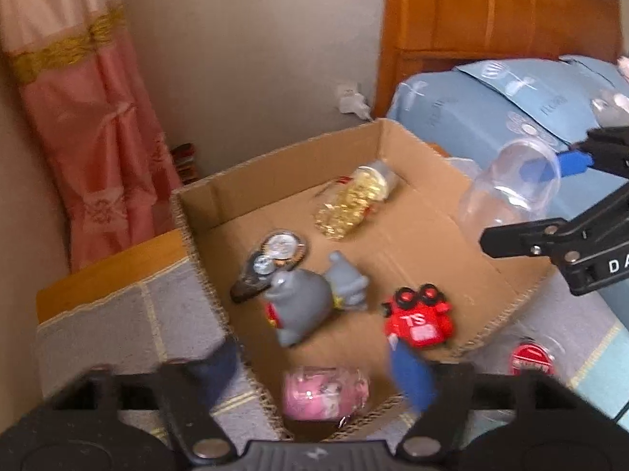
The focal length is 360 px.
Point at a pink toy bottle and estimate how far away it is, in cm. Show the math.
Position in the image: (325, 392)
Endpoints: (283, 392), (368, 397)
Size in the image = sqrt((368 - 283)^2 + (397 - 392)^2) = 85 px
Physical size ≈ 5.4 cm
Distance = focal length * physical size / size in the image = 360 * 5.4 / 85 = 22.9 cm
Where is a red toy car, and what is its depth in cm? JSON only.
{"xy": [419, 322], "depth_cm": 25.3}
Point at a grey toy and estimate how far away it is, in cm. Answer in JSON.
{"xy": [301, 306], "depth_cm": 24.1}
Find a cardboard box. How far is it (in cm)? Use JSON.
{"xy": [273, 167], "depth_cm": 34.2}
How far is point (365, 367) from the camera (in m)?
0.261
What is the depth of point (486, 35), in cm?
88.1
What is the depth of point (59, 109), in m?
0.443
